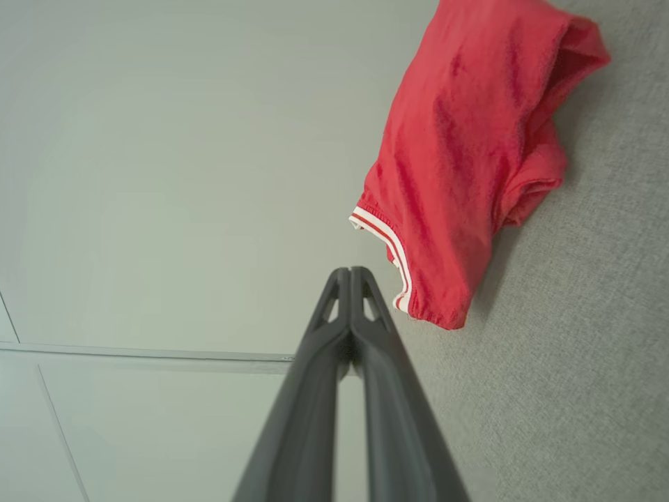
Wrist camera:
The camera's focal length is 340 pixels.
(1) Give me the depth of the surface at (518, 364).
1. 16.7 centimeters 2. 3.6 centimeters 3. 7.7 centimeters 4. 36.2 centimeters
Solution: 1
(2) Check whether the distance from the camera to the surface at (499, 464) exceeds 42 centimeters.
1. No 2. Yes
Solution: 1
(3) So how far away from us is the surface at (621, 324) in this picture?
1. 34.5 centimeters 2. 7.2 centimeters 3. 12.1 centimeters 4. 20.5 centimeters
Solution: 3
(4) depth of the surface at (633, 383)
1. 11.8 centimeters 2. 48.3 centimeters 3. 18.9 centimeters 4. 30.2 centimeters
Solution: 1
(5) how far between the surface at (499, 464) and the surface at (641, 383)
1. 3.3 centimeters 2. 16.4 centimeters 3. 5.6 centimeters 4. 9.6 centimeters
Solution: 4
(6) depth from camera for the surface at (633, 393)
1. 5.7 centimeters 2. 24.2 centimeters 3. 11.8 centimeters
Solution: 3
